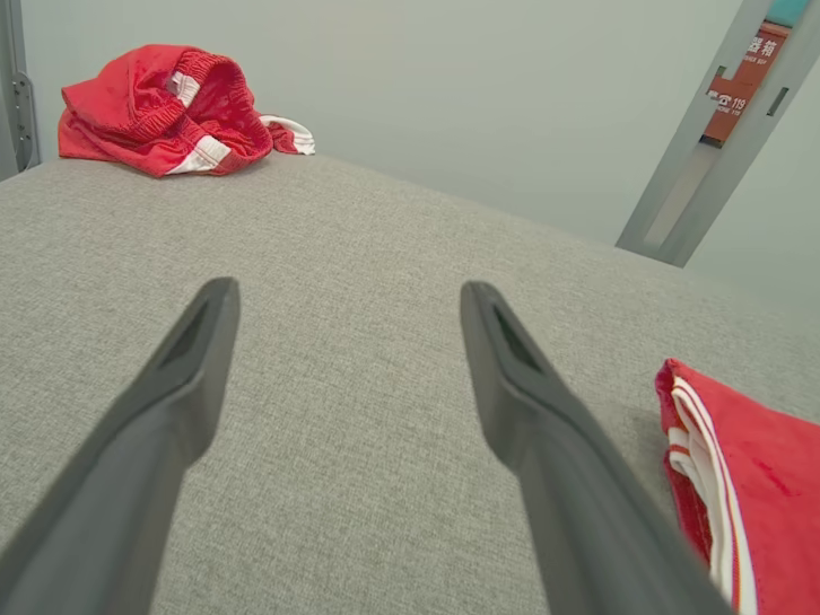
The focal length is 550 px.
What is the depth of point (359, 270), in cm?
35.2
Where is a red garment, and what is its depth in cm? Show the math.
Location: (159, 117)
Edge pixels: (186, 46), (186, 172)
Apparent size = 172 - 46 = 126 px
True size ~ 10.4 cm
Depth = focal length * true size / apparent size = 550 * 10.4 / 126 = 45.4 cm
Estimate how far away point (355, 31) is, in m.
0.725
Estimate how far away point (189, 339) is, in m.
0.090
